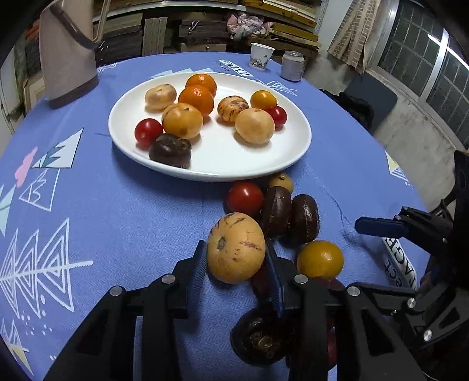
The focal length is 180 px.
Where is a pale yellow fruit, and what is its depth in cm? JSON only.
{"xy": [236, 243], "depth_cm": 10.0}
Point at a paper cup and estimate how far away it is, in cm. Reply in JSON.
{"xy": [261, 53], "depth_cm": 39.1}
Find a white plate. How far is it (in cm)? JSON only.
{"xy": [220, 158], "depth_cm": 18.2}
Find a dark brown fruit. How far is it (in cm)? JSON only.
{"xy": [170, 150], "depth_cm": 13.9}
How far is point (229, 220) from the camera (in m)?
0.113
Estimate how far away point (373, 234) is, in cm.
13.7
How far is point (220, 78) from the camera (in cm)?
27.0
